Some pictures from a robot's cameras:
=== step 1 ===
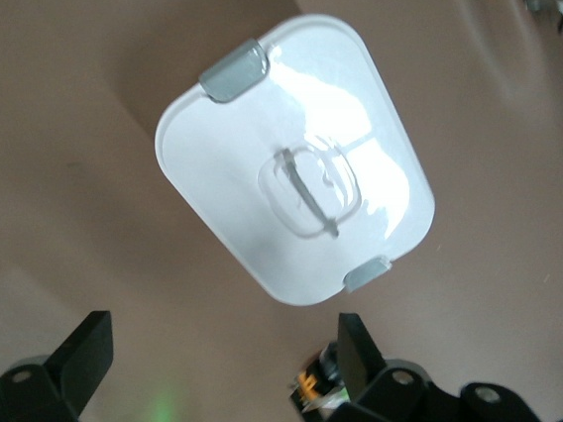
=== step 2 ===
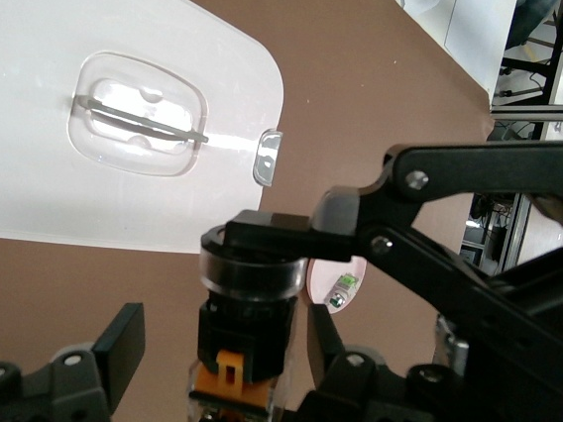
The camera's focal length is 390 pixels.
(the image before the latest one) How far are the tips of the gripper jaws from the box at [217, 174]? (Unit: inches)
9.9

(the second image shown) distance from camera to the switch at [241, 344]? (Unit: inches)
5.9

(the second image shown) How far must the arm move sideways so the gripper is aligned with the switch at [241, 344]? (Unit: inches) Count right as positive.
0.3

